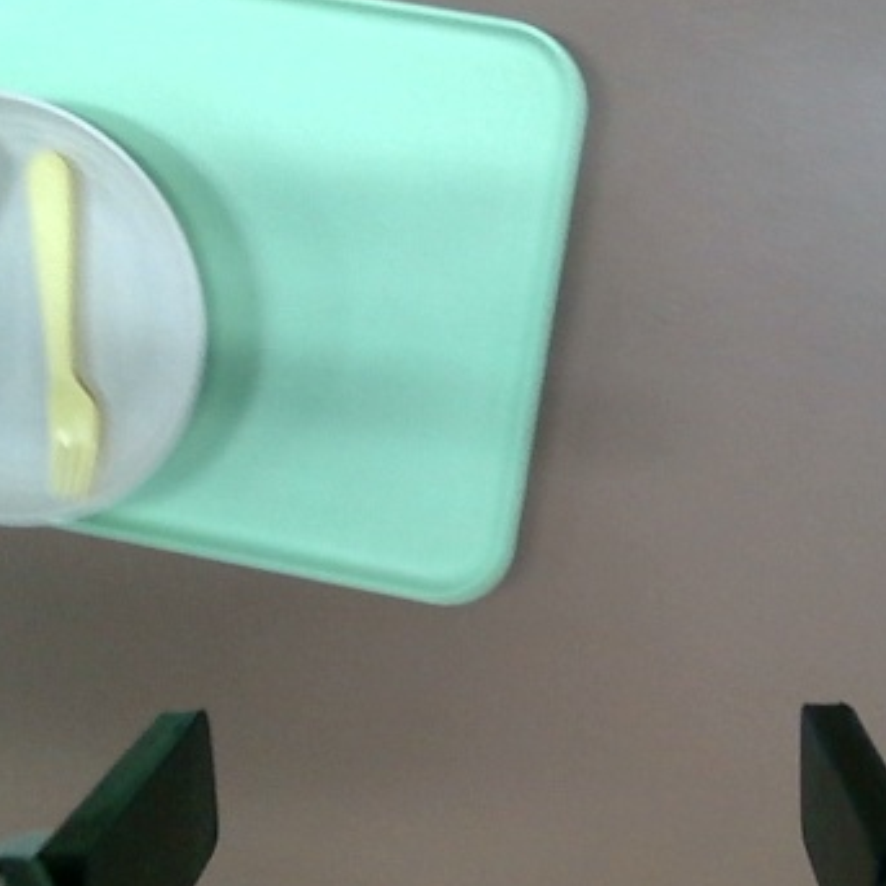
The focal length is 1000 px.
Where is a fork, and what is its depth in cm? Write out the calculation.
Location: (71, 409)
Edges: (52, 150), (78, 500)
Span in pixels = √((78 - 52)² + (500 - 150)²) = 351 px
True span ≈ 16.4 cm
Depth = focal length · true span / span in pixels = 1000 · 16.4 / 351 = 46.7 cm
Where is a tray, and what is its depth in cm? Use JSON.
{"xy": [365, 161], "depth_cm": 44.2}
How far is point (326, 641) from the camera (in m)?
0.494
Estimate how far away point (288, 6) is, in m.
0.432
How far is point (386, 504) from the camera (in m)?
0.473
